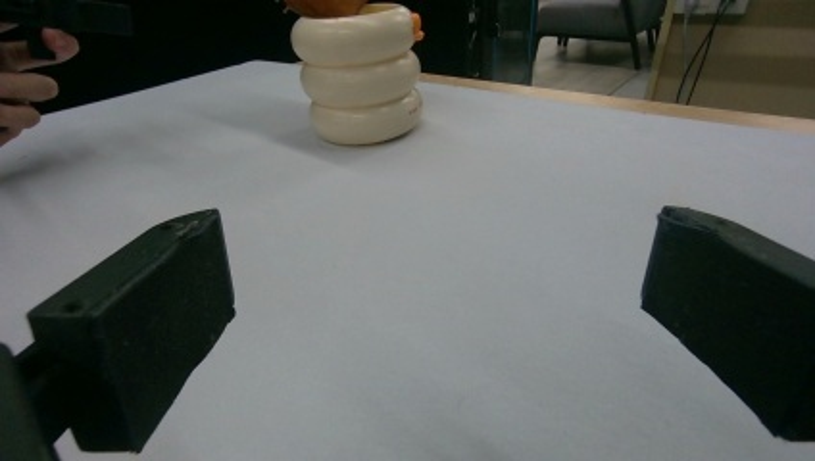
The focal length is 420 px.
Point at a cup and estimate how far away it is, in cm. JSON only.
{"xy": [360, 79], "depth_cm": 32.6}
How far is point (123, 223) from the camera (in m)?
0.28
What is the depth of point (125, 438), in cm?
6.1
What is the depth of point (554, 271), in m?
0.21
